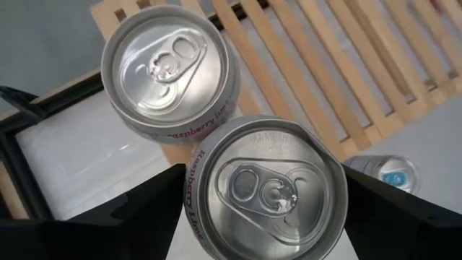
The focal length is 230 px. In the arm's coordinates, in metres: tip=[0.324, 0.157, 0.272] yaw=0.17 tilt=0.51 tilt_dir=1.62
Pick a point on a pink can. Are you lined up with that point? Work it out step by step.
Pink can: at (268, 185)
Going straight down, the gripper lands at: (254, 173)
Error right in the image ~ 0.001 m
Error up in the image ~ -0.004 m
Image right, in the arm's axes = (cos(yaw), sin(yaw)) = (cos(0.17), sin(0.17)) = (0.986, 0.169)
Image up, in the arm's axes = (-sin(yaw), cos(yaw)) = (-0.169, 0.986)
Move = error right * image right + error up * image up = 0.001 * (0.986, 0.169) + (-0.004) * (-0.169, 0.986) = (0.002, -0.004) m
Goal = tip + move = (0.324, 0.157) + (0.002, -0.004) = (0.326, 0.153) m
Length of the move = sqrt(0.002**2 + (-0.004)**2) = 0.004 m
Lined up (within 0.02 m)? 0.004 < 0.02, so yes
